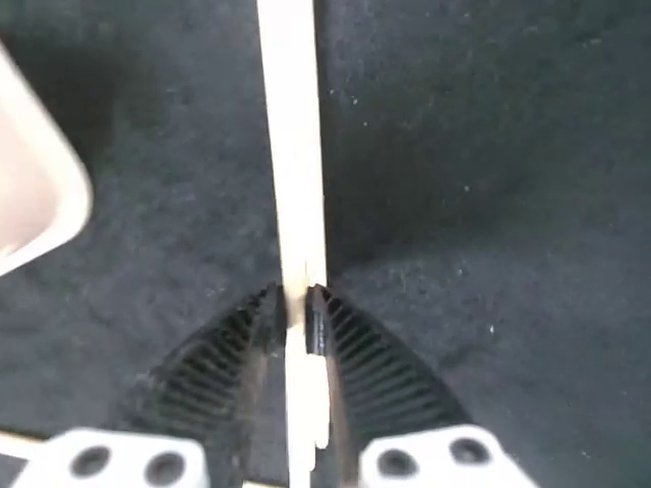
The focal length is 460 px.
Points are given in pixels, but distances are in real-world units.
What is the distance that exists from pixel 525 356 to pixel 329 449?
0.073 m

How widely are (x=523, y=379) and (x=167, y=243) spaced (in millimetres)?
119

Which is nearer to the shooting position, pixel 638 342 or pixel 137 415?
pixel 137 415

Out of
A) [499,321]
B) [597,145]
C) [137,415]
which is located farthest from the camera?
[499,321]

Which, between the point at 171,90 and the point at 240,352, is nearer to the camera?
the point at 240,352

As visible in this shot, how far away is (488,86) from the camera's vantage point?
4.50 inches

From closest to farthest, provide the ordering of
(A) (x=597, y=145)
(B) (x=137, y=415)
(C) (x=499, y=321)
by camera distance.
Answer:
(B) (x=137, y=415) → (A) (x=597, y=145) → (C) (x=499, y=321)

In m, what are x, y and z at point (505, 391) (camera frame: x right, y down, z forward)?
(0.060, 0.050, 0.150)

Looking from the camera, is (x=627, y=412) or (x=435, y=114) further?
(x=627, y=412)

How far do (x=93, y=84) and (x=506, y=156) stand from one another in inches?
4.38

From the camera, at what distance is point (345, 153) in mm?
125

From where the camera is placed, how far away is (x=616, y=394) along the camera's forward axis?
147 mm

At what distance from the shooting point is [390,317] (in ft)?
0.472

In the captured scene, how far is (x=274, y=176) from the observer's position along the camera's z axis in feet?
0.421

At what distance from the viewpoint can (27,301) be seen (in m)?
0.153

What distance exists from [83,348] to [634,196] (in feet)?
0.570

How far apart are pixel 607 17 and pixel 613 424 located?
0.409 ft

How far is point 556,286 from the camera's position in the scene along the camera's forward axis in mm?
135

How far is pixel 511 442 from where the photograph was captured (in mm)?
158

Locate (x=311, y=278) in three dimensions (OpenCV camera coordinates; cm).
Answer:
(-0.2, 1.2, 13.4)

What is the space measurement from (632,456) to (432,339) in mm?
83

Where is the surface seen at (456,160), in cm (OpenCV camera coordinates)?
(3.6, -2.1, 12.3)

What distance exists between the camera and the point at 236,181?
0.430ft
